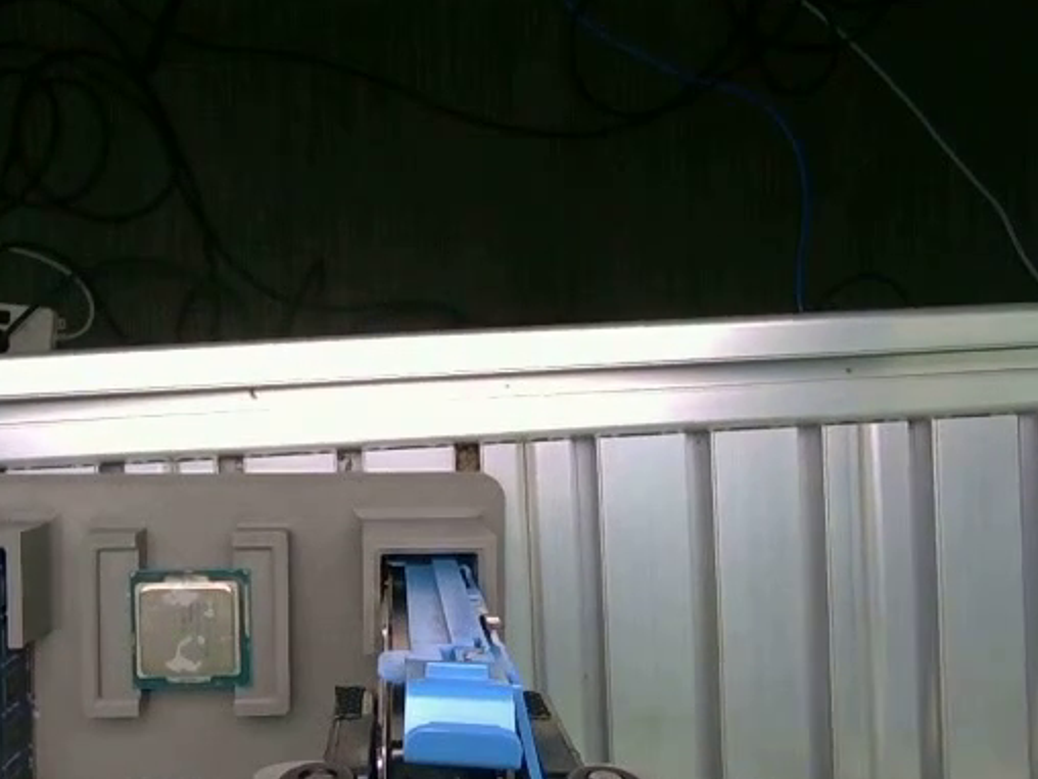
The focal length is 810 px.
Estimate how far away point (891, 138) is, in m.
1.121
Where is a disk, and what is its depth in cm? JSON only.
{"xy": [458, 728], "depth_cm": 12.1}
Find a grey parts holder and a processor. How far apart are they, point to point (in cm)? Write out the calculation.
Grey parts holder: pixel (419, 503), depth: about 26.6 cm
Processor: pixel (191, 630), depth: about 25.3 cm
Difference in the image plane: about 8.2 cm
Depth difference = 26.6 - 25.3 = 1.3 cm
Distance = sqrt(difference in the image plane^2 + depth difference^2) = sqrt(8.2^2 + 1.3^2) = 8.3 cm
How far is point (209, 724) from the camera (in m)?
0.266
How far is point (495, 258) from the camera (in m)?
1.099
